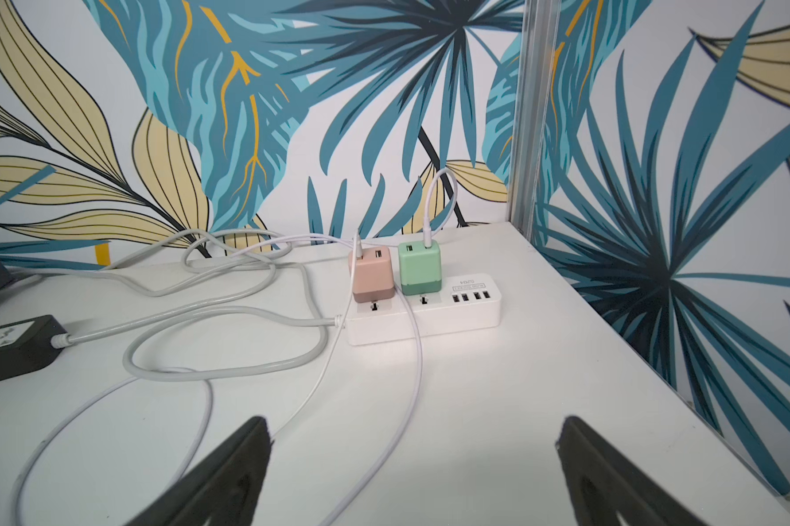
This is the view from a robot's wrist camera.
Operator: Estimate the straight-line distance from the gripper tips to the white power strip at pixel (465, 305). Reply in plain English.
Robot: My estimate: 20 cm.
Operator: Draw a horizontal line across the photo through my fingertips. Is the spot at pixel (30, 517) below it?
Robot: Yes.
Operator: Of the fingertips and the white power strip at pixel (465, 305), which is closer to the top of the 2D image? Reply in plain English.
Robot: The white power strip at pixel (465, 305) is closer to the top edge than the fingertips.
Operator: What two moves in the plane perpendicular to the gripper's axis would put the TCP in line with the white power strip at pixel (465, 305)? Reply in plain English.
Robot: You'd move 5 cm right and 8 cm down.
